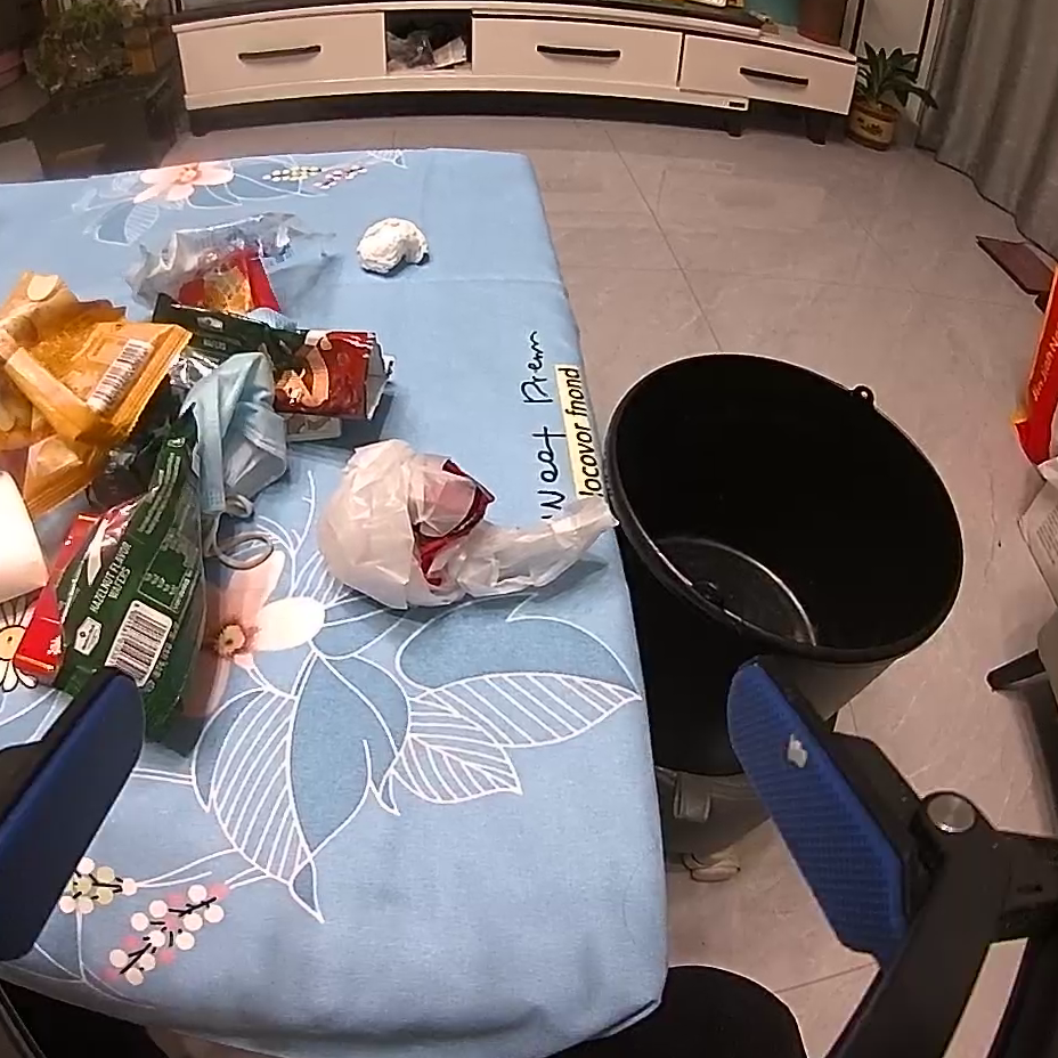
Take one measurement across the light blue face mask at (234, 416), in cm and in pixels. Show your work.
Physical size ≈ 7.8 cm
Opposite edges: (227, 358), (248, 513)
Size in pixels = √((248 − 227)² + (513 − 358)²) = 156 px
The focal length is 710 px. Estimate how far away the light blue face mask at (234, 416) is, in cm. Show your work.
Depth = focal length × physical size / size in pixels = 710 × 7.8 / 156 = 35.5 cm
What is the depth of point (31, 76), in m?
2.790
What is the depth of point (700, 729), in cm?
36.3
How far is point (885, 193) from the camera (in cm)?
166.3
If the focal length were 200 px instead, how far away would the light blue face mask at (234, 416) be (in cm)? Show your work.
Depth = focal length × physical size / size in pixels = 200 × 7.8 / 156 = 10.0 cm
